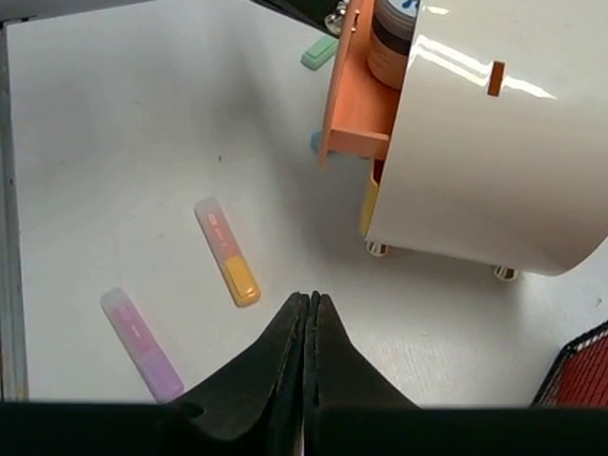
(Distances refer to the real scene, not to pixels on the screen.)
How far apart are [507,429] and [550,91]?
1.174 feet

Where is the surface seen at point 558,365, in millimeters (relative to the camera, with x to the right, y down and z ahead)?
(231, 125, 498)

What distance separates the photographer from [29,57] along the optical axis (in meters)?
0.674

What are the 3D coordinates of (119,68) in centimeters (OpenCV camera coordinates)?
(-21.1, -18.2, 66.6)

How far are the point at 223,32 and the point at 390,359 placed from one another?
43.6 cm

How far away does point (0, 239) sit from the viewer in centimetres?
56.6

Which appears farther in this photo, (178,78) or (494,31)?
(178,78)

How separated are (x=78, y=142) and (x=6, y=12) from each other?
0.250 metres

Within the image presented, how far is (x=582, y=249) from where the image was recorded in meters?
0.401

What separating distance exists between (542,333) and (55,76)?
0.592 meters

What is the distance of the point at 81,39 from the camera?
0.687 meters

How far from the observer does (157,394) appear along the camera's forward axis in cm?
48.7

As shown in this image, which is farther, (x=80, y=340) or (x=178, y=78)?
(x=178, y=78)

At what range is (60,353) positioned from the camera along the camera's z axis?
1.682 ft

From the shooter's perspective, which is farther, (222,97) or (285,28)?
(285,28)

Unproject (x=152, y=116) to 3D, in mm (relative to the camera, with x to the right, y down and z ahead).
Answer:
(-165, -122, 634)

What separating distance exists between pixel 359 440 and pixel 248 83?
652 millimetres

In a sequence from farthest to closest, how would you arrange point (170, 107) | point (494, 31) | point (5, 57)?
point (5, 57), point (170, 107), point (494, 31)

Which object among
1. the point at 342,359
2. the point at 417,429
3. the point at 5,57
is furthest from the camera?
the point at 5,57

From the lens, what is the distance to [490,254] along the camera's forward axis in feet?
1.434

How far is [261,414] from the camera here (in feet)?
0.239

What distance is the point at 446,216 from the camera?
40.1cm

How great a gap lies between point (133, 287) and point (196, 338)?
0.261ft
